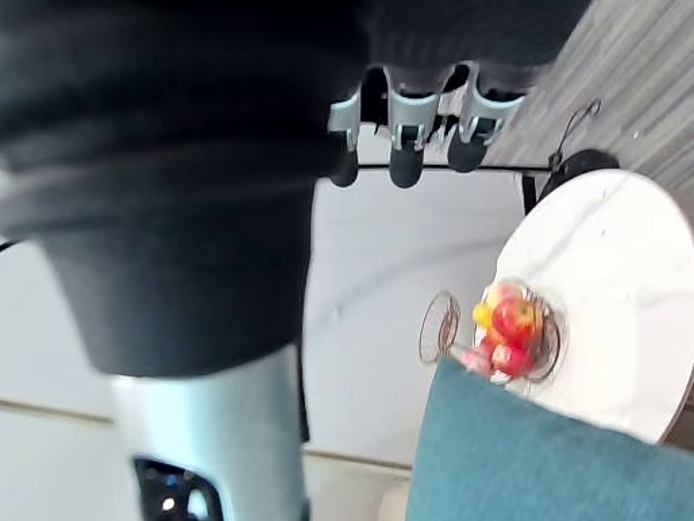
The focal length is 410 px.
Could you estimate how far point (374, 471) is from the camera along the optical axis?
97.5 centimetres

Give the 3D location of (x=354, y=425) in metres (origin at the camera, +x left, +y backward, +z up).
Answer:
(-0.018, -1.022, -0.422)

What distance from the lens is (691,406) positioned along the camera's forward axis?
0.51m

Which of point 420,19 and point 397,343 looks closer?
point 420,19

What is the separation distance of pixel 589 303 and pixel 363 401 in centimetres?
59.1

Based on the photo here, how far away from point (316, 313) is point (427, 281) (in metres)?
0.39

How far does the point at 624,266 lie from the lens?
662 millimetres

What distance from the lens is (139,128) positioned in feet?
0.15

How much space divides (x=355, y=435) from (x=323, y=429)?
0.273ft

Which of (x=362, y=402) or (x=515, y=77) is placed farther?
(x=362, y=402)

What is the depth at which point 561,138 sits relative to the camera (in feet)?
4.71

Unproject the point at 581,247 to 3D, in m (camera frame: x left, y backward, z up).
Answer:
(-0.439, -0.773, 0.023)

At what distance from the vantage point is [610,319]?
2.177 feet

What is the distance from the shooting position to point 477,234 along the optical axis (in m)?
1.48

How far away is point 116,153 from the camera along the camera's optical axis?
45 millimetres

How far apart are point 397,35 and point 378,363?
110.7 centimetres

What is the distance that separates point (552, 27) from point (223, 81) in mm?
58

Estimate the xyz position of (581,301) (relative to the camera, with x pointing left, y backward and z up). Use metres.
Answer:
(-0.421, -0.738, -0.075)

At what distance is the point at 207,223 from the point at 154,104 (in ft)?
0.05

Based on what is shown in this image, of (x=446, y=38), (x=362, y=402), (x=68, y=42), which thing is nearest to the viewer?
(x=68, y=42)

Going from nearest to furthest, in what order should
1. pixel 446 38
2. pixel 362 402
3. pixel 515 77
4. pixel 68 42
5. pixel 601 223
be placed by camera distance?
pixel 68 42
pixel 446 38
pixel 515 77
pixel 601 223
pixel 362 402

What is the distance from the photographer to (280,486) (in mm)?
65

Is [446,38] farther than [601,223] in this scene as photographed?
No
